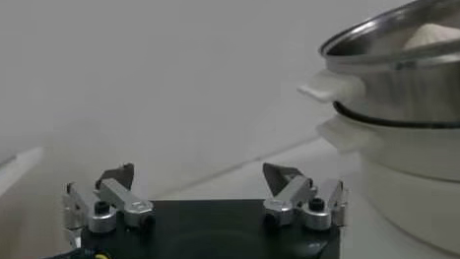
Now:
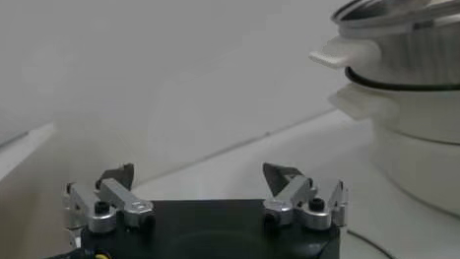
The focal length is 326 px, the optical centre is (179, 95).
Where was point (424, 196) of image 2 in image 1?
[411, 229]
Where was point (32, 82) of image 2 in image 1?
[22, 105]
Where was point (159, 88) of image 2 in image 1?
[149, 112]
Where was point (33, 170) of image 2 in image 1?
[20, 195]
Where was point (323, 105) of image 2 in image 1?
[308, 132]
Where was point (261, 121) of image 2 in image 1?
[251, 146]
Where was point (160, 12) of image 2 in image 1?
[151, 38]
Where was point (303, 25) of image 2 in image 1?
[292, 52]
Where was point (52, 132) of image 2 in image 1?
[41, 156]
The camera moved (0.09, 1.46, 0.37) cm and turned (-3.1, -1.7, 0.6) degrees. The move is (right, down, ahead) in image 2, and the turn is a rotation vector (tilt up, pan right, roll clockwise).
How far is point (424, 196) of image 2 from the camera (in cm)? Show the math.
Same point in image 1: (411, 229)
Lens distortion: small
Corrected for the turn = (411, 229) rotated by (3.1, 1.7, -0.6) degrees = (422, 209)
Shift in y = 209 - 196 = 13 px
Pixels from centre = 209 - 95 = 114 px
Depth = (focal length * move down - pixels from centre * move ahead) / shift = (326 * 1.46 - 114 * 0.37) / 13 = (475.96 - 42.18) / 13 = 433.78 / 13 = 33.4 cm
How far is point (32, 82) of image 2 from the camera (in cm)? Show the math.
Same point in image 1: (22, 105)
Lens distortion: small
Corrected for the turn = (22, 105) rotated by (3.1, 1.7, -0.6) degrees = (34, 89)
Shift in y = 89 - 82 = 7 px, too small to triangulate
Depth ≈ 67.8 cm
